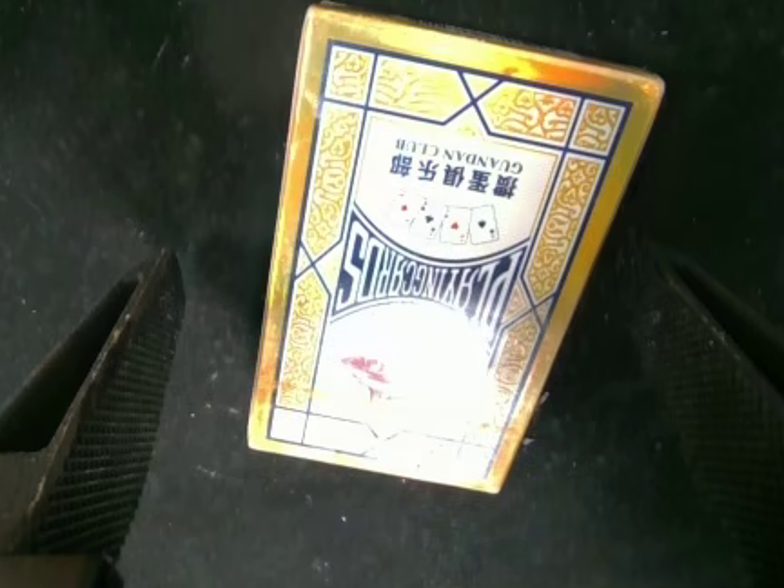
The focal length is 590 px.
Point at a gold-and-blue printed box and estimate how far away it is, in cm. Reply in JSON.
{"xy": [469, 135], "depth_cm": 10.6}
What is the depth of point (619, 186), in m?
0.11
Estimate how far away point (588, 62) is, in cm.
10.2
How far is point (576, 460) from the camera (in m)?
0.14
